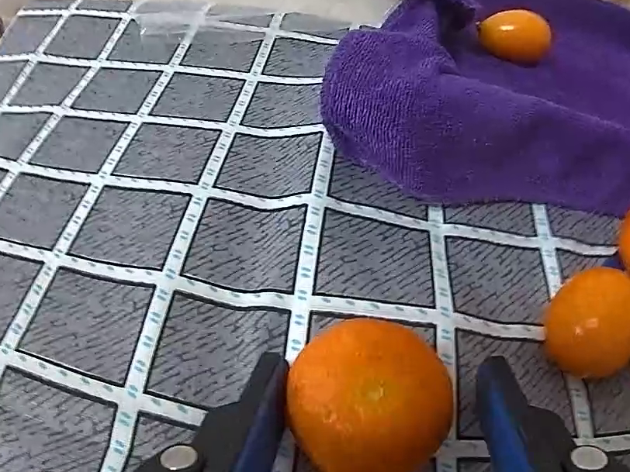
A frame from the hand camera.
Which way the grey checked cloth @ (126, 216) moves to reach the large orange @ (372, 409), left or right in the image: right.
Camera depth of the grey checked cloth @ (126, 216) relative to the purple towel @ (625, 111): closer.
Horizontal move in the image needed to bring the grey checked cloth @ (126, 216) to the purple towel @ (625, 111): right.
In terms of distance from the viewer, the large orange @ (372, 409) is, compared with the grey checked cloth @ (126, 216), closer.
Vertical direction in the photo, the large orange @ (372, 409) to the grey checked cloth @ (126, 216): up.
